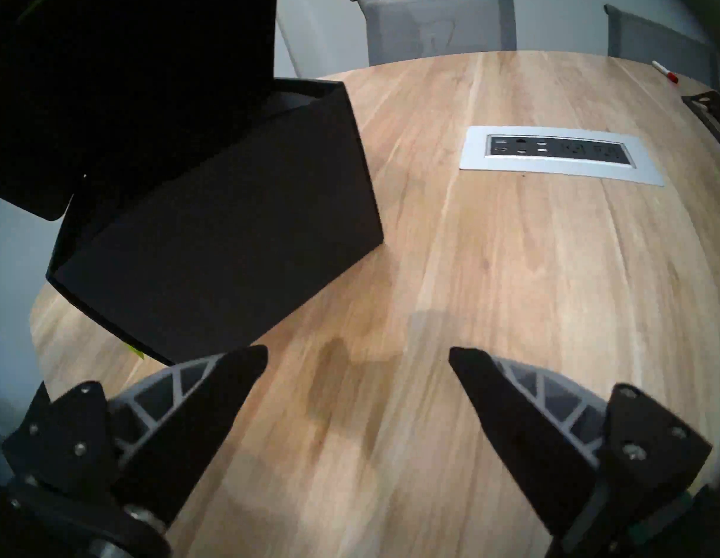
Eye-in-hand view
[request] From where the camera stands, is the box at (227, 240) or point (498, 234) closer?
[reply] the box at (227, 240)
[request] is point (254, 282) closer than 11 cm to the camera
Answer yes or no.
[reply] no
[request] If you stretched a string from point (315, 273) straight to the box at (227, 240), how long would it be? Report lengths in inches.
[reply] approx. 3.6 in
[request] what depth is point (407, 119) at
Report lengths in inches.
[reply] approx. 18.6 in
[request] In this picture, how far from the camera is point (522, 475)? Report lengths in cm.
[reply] approx. 7.0 cm
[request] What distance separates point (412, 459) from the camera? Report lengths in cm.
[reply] approx. 17.2 cm
